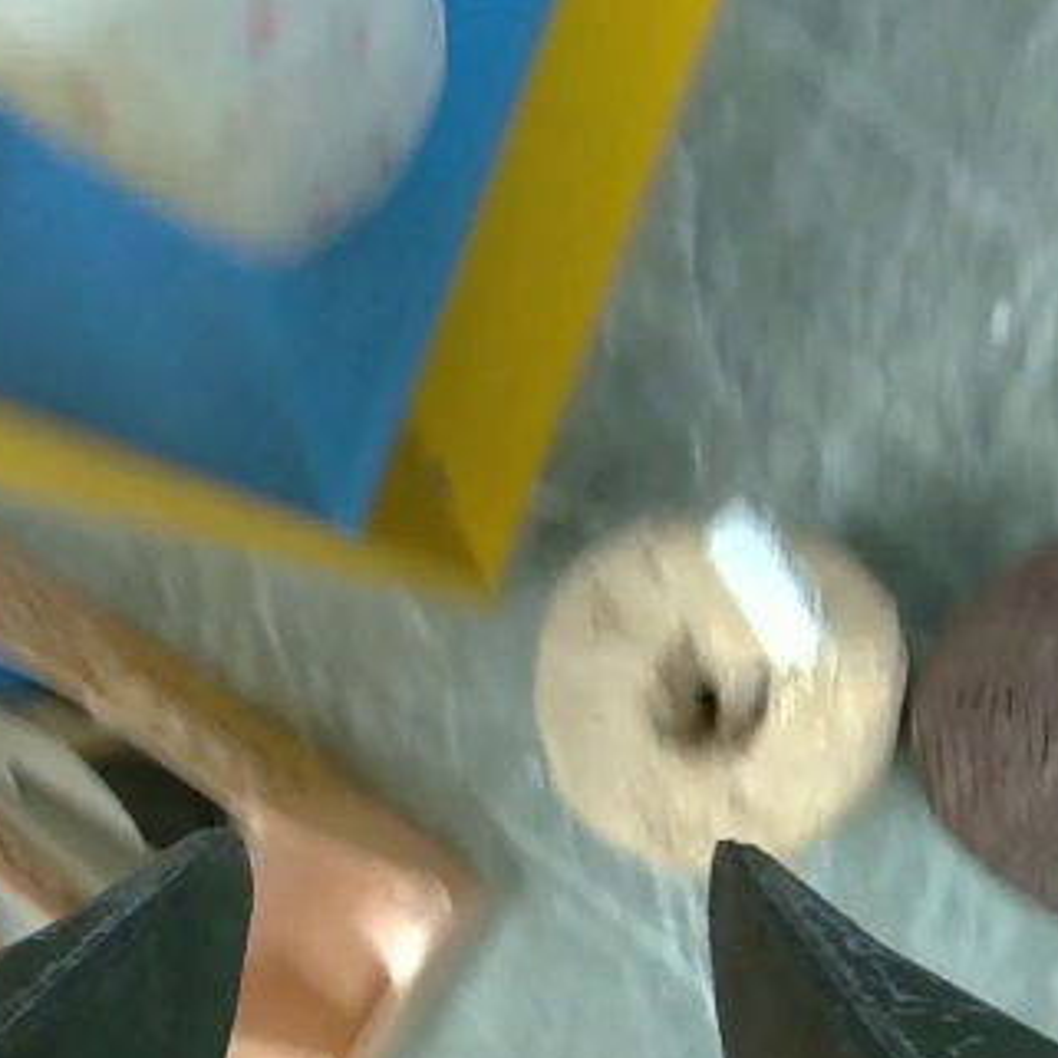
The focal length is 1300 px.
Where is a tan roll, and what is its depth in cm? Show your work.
Position in the image: (687, 743)
Endpoints: (539, 675), (898, 725)
Size in the image = √((898 - 539)² + (725 - 675)²) = 362 px
Physical size ≈ 10.6 cm
Distance = focal length · physical size / size in the image = 1300 · 10.6 / 362 = 38.1 cm
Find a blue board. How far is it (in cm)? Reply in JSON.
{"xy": [37, 281], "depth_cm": 41.4}
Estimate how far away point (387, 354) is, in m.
0.377
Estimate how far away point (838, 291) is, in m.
0.479
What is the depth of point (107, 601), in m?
0.575
